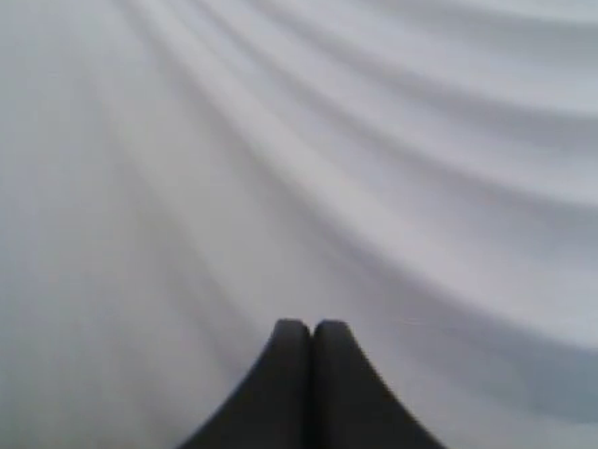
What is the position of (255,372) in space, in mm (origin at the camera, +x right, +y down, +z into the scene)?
(-6, 21, 94)

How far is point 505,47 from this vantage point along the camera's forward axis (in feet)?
3.63

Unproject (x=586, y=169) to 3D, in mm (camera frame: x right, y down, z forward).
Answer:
(489, -95, 1139)

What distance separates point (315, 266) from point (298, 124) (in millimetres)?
252

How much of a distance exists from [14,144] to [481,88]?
812mm

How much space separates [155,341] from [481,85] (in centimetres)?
72.8

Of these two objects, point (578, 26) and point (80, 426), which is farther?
point (80, 426)

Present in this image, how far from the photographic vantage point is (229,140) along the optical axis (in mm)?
1136

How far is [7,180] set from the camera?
1.18 meters

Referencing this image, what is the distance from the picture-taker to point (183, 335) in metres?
1.21

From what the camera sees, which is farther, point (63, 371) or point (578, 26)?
point (63, 371)

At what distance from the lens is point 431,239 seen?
117.8cm

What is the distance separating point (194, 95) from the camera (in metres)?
1.14

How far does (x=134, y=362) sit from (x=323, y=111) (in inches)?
22.42

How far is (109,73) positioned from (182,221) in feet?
0.93

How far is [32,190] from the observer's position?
117.6 centimetres

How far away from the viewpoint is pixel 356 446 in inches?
3.01

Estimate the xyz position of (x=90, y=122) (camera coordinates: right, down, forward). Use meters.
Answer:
(-0.360, -0.177, 1.144)

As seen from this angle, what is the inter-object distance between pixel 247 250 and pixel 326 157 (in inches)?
8.52

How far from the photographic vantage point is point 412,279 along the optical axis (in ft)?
3.86
